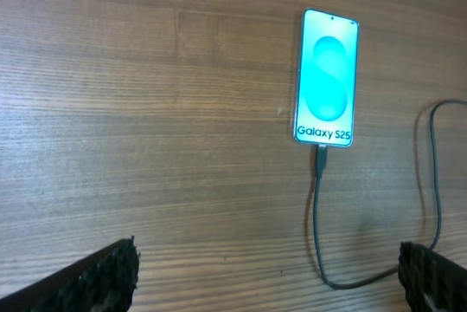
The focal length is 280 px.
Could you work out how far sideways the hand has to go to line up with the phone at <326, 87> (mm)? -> 58mm right
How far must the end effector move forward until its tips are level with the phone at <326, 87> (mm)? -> 242mm
